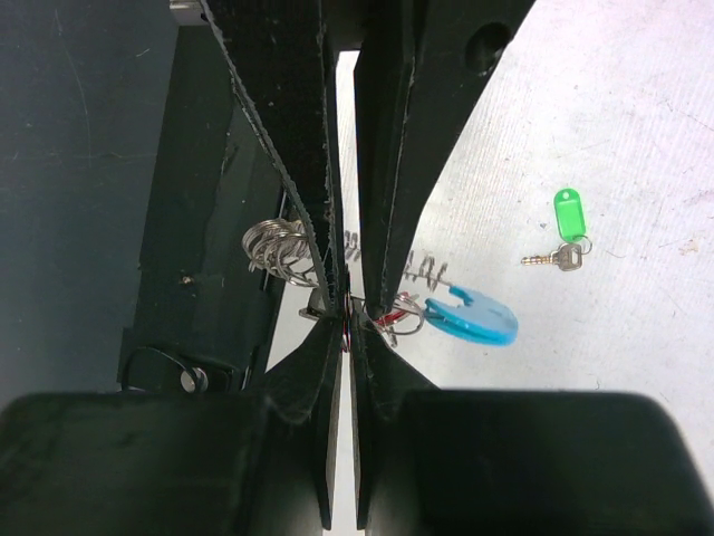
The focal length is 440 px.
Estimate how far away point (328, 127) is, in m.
0.086
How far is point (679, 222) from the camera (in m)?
0.386
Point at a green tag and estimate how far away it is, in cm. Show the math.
Location: (569, 209)
Edges: (564, 189), (575, 241)
Apparent span = √((575 - 564)² + (241 - 189)²) = 53 px
Actual span ≈ 4.9 cm
Depth = focal length · actual span / apparent span = 440 · 4.9 / 53 = 40.7 cm
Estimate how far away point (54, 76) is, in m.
0.445
